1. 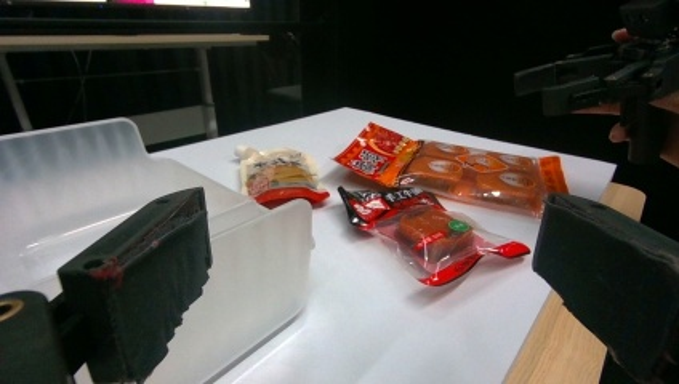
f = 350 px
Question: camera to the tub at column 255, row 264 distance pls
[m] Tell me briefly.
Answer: That's 0.173 meters.

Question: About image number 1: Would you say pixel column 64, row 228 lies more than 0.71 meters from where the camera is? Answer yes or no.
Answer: no

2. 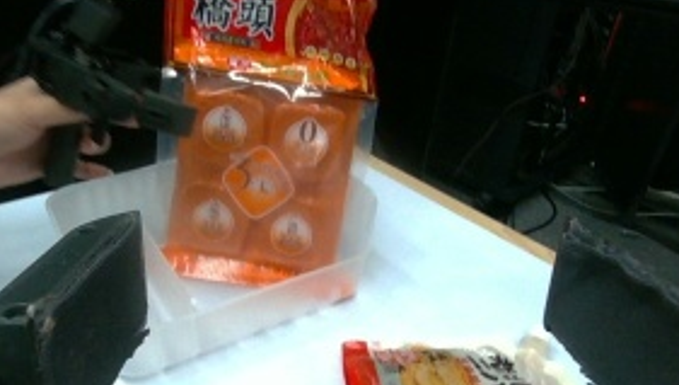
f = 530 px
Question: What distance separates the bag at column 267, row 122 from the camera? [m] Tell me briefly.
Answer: Roughly 0.427 meters from the viewpoint.

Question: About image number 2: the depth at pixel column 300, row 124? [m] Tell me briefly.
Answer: 0.426 meters from the camera.

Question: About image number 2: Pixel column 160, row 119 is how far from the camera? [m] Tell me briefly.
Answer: Somewhere near 0.353 meters.

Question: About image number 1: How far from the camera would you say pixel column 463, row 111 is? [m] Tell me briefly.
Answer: The depth is 1.175 meters.

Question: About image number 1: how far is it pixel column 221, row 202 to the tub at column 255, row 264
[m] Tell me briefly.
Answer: They're about 0.113 meters apart.

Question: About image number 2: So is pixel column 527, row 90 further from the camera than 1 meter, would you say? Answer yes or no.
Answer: yes

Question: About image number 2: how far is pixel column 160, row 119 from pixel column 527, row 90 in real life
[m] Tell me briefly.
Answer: About 1.367 meters, straight-line.

